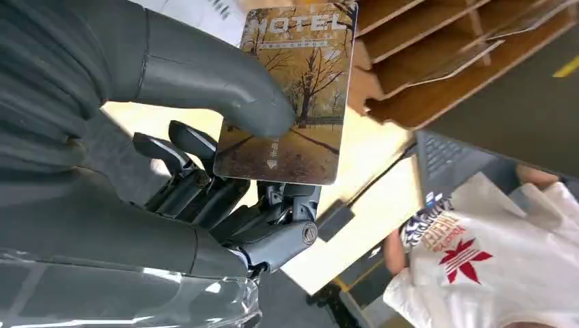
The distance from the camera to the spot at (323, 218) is 50 centimeters.
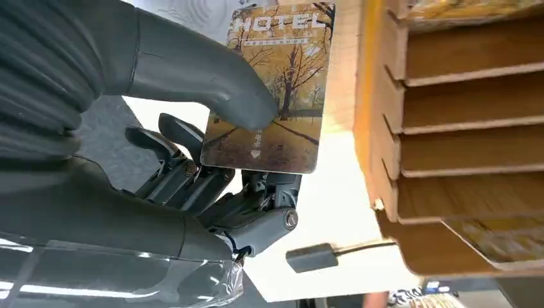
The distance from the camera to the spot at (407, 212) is 18 centimeters.
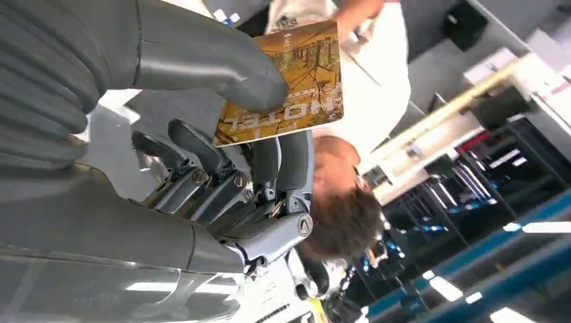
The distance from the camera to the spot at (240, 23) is 62 centimeters.
